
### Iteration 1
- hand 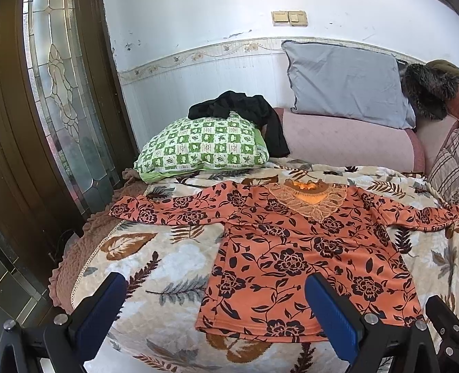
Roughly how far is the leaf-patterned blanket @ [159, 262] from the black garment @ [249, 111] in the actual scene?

69.3 centimeters

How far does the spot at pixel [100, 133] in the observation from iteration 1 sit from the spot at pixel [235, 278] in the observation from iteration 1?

111.1 centimeters

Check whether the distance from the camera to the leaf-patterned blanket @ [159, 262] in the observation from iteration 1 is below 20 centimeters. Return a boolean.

False


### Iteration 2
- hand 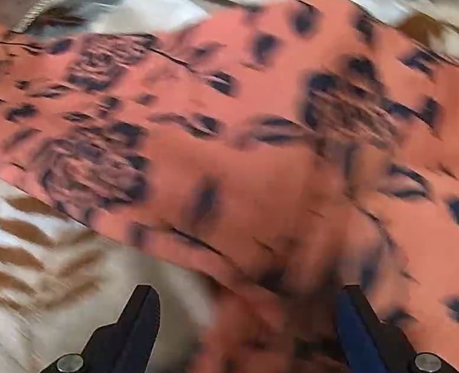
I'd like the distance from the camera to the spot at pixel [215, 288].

15.3 centimeters


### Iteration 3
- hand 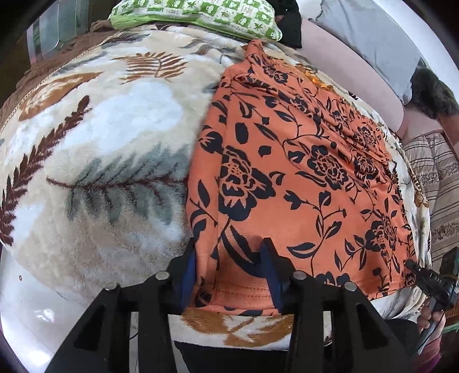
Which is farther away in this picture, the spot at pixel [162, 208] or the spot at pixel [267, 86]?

The spot at pixel [267, 86]

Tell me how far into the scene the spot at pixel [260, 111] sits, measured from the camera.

19.6 centimeters

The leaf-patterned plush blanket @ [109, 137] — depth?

13.3 centimeters

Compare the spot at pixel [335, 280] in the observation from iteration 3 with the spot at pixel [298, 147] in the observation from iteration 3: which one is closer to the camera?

The spot at pixel [335, 280] in the observation from iteration 3

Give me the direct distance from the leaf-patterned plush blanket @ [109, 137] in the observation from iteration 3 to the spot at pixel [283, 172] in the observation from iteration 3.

17.7 centimeters


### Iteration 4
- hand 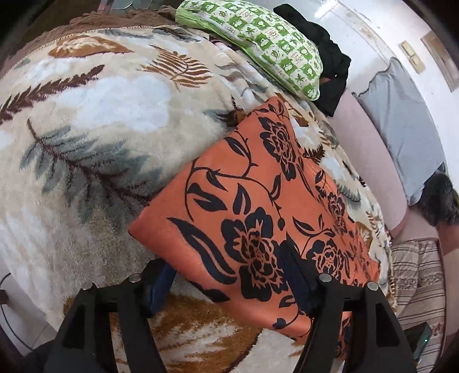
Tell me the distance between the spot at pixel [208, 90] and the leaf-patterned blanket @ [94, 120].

16.9 centimeters

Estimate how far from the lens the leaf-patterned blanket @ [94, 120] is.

11.1 centimeters

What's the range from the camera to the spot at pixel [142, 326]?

4.6 centimeters

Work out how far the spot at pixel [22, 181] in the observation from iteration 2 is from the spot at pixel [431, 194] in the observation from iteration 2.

22.7 centimeters

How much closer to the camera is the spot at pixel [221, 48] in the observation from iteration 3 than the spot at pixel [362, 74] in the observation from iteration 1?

42.6 centimeters


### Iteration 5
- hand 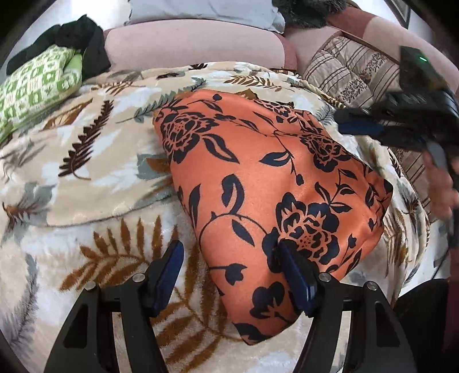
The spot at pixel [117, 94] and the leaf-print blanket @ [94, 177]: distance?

26.1 centimeters

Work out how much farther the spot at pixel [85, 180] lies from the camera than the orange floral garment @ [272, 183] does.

4.4 centimeters

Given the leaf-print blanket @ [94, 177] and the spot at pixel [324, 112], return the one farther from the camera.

The spot at pixel [324, 112]

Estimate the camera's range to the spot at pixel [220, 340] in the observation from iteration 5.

10.9 centimeters

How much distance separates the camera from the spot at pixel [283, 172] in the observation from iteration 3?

17.1 centimeters

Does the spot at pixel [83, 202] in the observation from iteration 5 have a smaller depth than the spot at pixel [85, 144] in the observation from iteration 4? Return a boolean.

False

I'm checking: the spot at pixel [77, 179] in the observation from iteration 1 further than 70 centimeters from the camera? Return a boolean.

True

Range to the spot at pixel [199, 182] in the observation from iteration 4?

11.3 centimeters

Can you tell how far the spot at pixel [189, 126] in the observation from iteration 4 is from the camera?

16.7 centimeters

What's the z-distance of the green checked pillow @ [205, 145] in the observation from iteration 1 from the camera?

76.4 centimeters

